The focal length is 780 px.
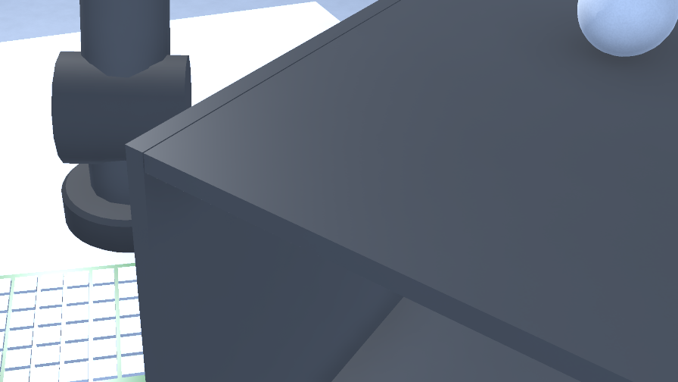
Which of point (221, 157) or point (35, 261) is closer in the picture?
point (221, 157)

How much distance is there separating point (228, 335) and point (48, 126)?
508 millimetres

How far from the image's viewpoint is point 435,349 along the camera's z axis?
58.8cm

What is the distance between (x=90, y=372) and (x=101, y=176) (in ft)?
0.584

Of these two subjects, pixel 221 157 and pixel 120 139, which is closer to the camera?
pixel 221 157

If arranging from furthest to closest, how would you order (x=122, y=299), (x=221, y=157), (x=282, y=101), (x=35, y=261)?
(x=35, y=261)
(x=122, y=299)
(x=282, y=101)
(x=221, y=157)

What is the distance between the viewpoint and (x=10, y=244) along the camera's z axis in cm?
65.5

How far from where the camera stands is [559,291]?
9.24 inches

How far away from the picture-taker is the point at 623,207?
274 millimetres

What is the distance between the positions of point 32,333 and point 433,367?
0.949ft

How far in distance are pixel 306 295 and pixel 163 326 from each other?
13.4cm

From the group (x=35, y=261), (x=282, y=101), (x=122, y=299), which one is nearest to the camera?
(x=282, y=101)

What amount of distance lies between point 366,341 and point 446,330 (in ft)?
0.211

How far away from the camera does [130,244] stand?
0.650 metres

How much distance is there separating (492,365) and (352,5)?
8.066 feet

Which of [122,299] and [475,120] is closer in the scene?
[475,120]

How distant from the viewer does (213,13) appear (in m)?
2.733

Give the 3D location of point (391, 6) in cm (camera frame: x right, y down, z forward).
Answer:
(2.7, -9.6, 40.6)

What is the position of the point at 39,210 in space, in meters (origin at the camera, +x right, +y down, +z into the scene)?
(-0.267, 0.017, 0.695)

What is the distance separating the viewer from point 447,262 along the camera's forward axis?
24.1 centimetres

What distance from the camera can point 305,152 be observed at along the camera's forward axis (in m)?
0.285

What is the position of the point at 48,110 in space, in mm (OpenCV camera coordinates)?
(-311, -86, 834)

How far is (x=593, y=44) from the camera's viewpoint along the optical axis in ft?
1.223
